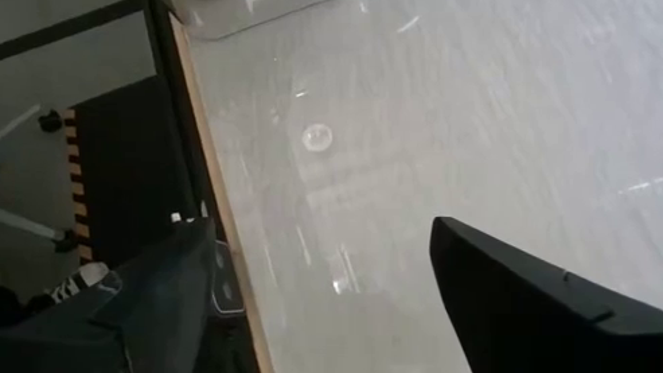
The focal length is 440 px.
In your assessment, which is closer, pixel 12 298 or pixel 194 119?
pixel 194 119

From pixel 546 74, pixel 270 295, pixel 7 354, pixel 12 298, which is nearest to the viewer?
pixel 7 354

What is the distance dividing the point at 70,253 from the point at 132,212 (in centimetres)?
20.5

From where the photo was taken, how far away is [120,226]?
115.6 cm

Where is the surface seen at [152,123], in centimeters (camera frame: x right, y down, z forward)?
(-52.9, -18.6, 123.9)

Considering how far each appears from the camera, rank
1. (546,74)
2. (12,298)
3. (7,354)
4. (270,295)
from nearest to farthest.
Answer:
(7,354) < (270,295) < (546,74) < (12,298)

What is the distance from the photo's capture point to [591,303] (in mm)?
69

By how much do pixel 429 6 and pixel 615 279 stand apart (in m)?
0.21

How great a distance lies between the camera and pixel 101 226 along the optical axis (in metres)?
1.16

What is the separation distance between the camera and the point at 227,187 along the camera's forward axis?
295 millimetres

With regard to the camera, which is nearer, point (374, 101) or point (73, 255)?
point (374, 101)

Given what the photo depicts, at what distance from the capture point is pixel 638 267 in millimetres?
265

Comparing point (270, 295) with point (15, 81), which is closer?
point (270, 295)

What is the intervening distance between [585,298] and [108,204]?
1.29m

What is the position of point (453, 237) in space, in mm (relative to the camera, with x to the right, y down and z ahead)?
(26, 11, 98)

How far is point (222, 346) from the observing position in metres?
0.27

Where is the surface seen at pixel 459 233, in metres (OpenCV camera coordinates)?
(0.027, 0.010, 0.098)

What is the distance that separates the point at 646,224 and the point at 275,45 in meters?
0.26

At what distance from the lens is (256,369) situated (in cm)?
26.5

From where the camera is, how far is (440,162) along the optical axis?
0.947 feet

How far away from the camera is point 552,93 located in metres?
0.30

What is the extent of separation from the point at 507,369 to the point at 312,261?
0.20 metres

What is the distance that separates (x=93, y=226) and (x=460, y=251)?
1277 millimetres
